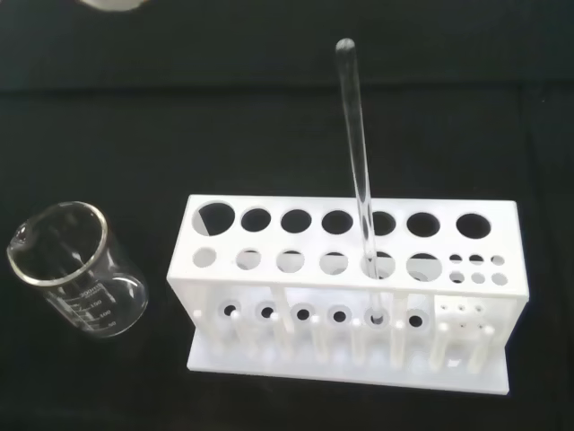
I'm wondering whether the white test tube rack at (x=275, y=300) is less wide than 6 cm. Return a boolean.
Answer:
false
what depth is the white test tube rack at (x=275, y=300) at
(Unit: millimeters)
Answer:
372
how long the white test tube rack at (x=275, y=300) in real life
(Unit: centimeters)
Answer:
22.6
